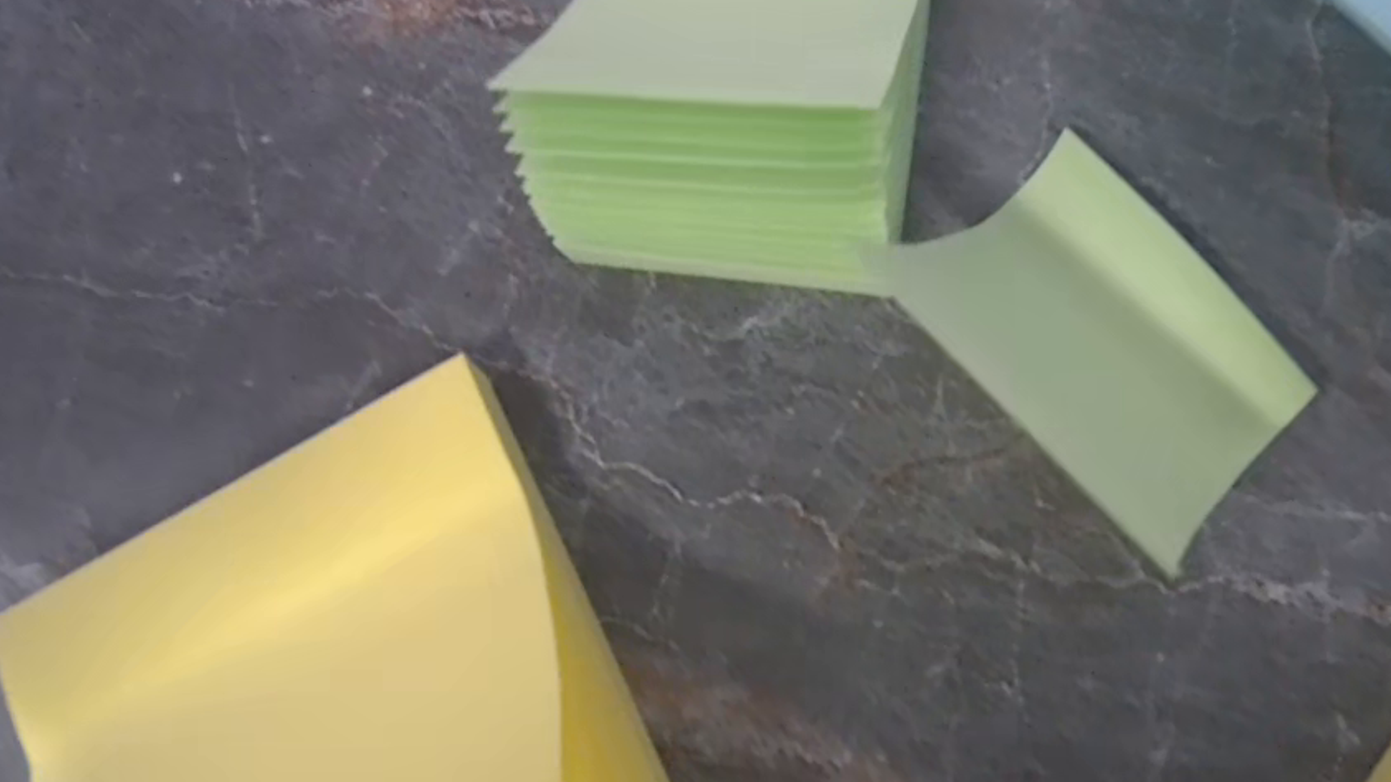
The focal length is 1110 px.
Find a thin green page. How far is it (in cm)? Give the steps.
Position in the image: (1075, 306)
Edge pixels: (990, 220), (1241, 473)
Apparent size = sqrt((1241 - 990)^2 + (473 - 220)^2) = 356 px
Actual size ≈ 5.0 cm
Depth = focal length * actual size / apparent size = 1110 * 5.0 / 356 = 15.6 cm
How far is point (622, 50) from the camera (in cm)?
15.0
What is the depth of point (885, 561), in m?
0.16
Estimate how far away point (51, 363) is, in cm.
17.9
